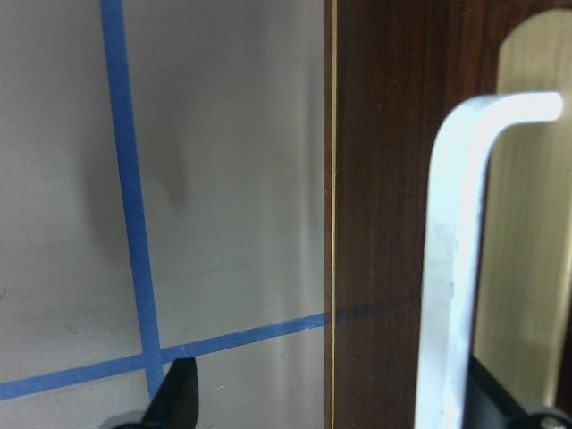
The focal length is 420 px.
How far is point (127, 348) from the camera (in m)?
0.24
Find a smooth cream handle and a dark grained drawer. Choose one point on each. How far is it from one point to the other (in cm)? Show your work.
Smooth cream handle: pixel (451, 269), depth ≈ 10.8 cm
Dark grained drawer: pixel (384, 179), depth ≈ 19.4 cm
Offset across the image ≈ 3.0 cm
Depth offset = 19.4 - 10.8 = 8.6 cm
Straight-line distance = sqrt(offset across the image^2 + depth offset^2) = sqrt(3.0^2 + 8.6^2) = 9.1 cm
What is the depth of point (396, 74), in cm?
17.4
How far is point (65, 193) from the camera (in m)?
0.21
